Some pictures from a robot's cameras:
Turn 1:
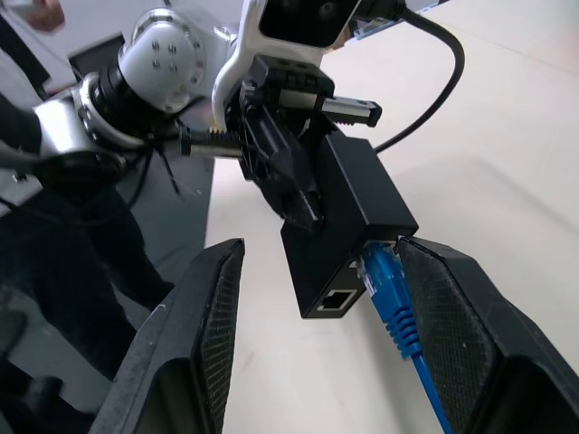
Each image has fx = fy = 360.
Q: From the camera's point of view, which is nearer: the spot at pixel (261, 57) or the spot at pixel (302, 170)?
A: The spot at pixel (302, 170)
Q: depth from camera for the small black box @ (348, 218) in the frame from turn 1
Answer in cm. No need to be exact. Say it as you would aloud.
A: Eleven centimetres
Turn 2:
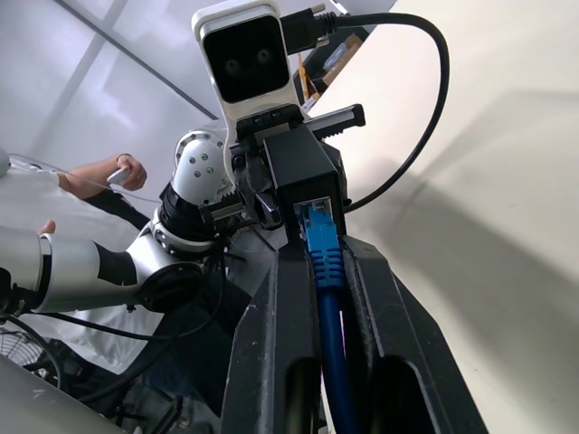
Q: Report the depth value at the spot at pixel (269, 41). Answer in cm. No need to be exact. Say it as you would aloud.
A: Seventeen centimetres
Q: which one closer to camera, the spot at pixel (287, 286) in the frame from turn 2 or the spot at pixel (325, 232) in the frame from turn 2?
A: The spot at pixel (287, 286) in the frame from turn 2
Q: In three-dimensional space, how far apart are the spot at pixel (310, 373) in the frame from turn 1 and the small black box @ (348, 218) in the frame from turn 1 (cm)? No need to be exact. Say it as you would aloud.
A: Fourteen centimetres
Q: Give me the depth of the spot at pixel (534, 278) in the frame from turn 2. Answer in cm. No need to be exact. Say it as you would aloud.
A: Nineteen centimetres
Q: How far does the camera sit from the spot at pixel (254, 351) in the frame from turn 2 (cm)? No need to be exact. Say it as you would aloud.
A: Six centimetres
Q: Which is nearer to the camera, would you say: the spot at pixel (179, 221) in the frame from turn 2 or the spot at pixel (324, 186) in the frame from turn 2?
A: The spot at pixel (324, 186) in the frame from turn 2
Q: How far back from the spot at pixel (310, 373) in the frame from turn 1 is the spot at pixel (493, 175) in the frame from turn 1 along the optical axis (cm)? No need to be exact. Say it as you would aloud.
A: Seven centimetres
